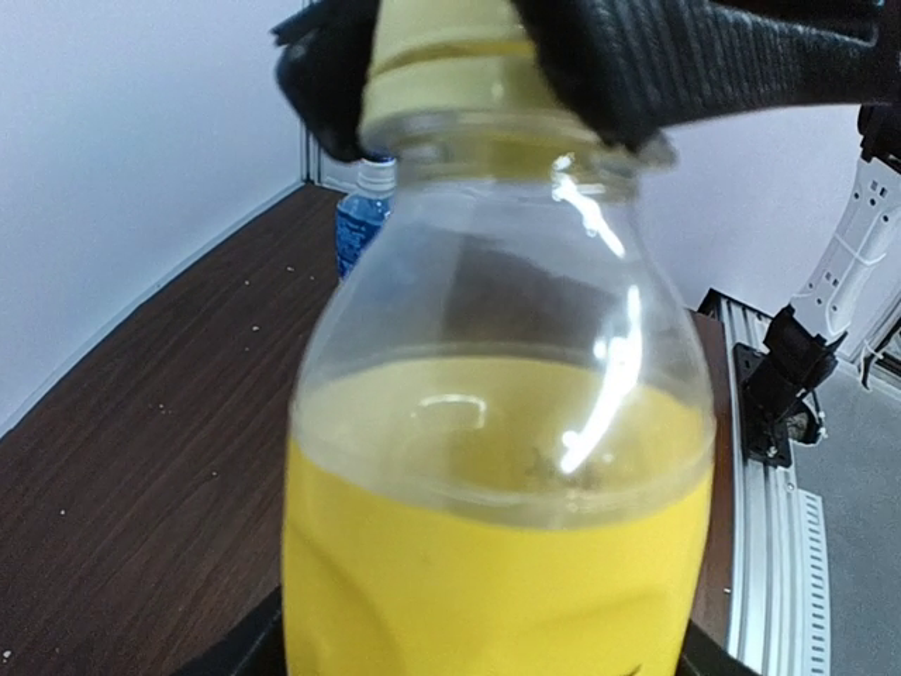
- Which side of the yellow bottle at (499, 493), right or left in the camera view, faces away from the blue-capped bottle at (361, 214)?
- Right
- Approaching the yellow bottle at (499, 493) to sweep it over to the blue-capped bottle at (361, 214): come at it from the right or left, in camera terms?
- Right
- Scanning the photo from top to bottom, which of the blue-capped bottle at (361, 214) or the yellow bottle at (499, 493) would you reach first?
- The blue-capped bottle
